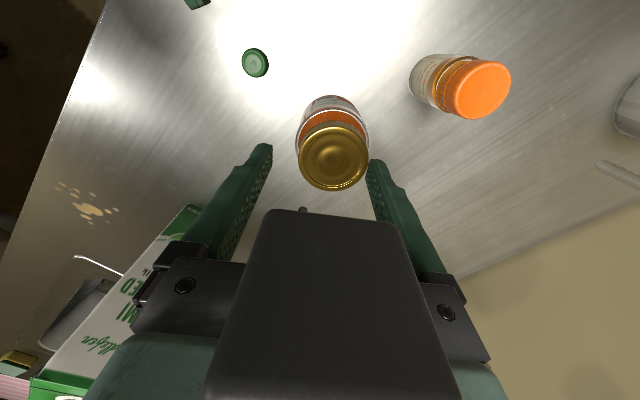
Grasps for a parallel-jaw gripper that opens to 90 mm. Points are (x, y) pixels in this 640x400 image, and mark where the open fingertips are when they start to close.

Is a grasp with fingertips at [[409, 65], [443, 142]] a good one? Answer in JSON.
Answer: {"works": false, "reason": "slips"}

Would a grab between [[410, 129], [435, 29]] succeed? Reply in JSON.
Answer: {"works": false, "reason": "slips"}

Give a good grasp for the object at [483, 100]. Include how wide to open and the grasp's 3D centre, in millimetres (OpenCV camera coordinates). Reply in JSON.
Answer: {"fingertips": [[438, 123], [481, 41]], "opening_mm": 61, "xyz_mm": [113, -93, 185]}

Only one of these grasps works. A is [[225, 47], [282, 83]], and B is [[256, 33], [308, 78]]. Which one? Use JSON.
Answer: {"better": "A", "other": "misses"}

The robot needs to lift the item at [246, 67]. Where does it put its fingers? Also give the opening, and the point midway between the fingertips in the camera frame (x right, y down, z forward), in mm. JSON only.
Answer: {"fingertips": [[248, 34], [263, 87]], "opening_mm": 49, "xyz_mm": [-67, -145, 239]}

